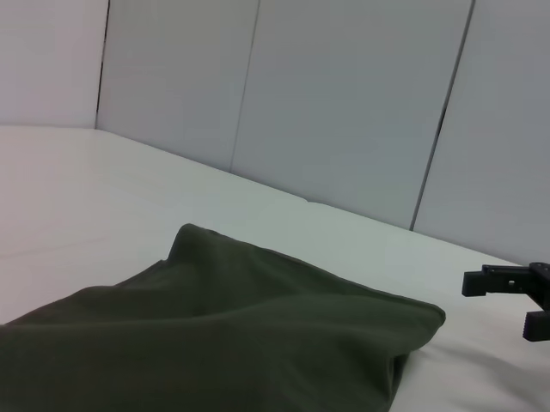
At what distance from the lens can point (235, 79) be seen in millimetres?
1017

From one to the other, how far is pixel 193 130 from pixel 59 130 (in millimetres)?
281

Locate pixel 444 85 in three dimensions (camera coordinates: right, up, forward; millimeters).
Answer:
(270, 191, 810)

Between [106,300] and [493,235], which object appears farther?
[493,235]

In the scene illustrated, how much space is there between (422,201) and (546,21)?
12.01 inches

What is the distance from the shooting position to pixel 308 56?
0.927 m

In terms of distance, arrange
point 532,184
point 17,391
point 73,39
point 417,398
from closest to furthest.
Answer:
1. point 17,391
2. point 417,398
3. point 532,184
4. point 73,39

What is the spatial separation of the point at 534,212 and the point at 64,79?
3.029 feet

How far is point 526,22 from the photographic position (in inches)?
29.24

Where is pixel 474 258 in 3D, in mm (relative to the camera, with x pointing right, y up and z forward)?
(297, -71, 762)

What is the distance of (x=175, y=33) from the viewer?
3.512 ft

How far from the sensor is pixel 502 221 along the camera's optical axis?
2.583ft

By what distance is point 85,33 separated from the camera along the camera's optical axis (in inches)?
43.83

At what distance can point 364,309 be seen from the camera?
45.3 centimetres

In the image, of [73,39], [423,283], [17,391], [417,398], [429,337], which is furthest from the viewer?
[73,39]

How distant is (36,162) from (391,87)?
573 millimetres

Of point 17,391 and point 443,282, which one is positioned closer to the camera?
point 17,391

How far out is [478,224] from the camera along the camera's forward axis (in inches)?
31.72

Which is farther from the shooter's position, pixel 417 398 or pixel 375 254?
pixel 375 254

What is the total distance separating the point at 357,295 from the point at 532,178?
16.63 inches

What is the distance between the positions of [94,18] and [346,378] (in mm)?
1014

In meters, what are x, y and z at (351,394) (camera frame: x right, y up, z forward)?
(0.054, -0.123, 0.350)

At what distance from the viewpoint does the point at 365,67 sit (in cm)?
87.3
